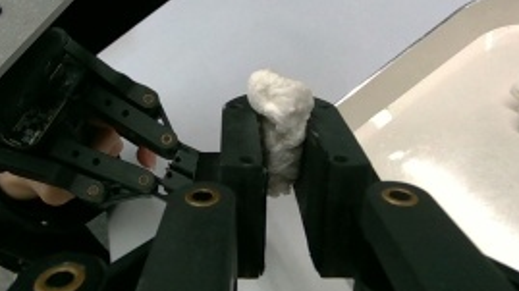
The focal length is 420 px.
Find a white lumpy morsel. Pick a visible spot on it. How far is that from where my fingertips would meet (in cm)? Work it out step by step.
Where the fingertips would meet: pixel (271, 128), depth ≈ 11.2 cm
White lumpy morsel: pixel (280, 97), depth ≈ 10.0 cm
Forward = object depth - fingertip depth = 10.0 - 11.2 = -1.2 cm
Right of the fingertips ≈ 0.1 cm
Down from the fingertips ≈ -0.8 cm
Distance = sqrt(forward^2 + right^2 + down^2) = sqrt((-1.2)^2 + 0.1^2 + (-0.8)^2) = 1.4 cm
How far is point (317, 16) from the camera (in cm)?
31.7
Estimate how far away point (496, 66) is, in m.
0.199
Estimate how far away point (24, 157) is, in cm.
17.9
